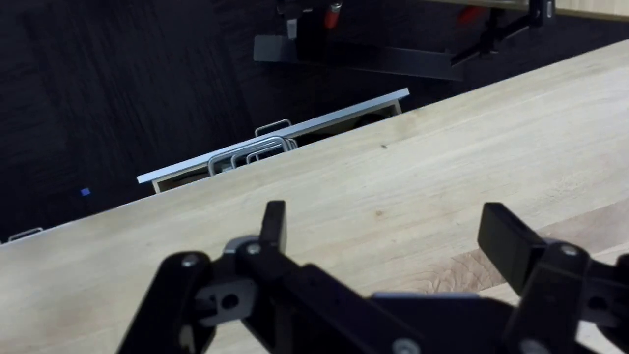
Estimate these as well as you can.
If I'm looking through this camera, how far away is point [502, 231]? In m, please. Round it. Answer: 0.14m, roughly.
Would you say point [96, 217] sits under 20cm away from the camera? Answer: Nope.
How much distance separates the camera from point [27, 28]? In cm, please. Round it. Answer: Point [27, 28] sits about 113cm away.
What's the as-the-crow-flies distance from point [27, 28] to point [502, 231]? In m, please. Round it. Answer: Roughly 1.47m in a straight line.
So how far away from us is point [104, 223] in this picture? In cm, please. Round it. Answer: Point [104, 223] sits about 35cm away.
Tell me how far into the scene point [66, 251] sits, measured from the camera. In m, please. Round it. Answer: 0.35m, roughly.
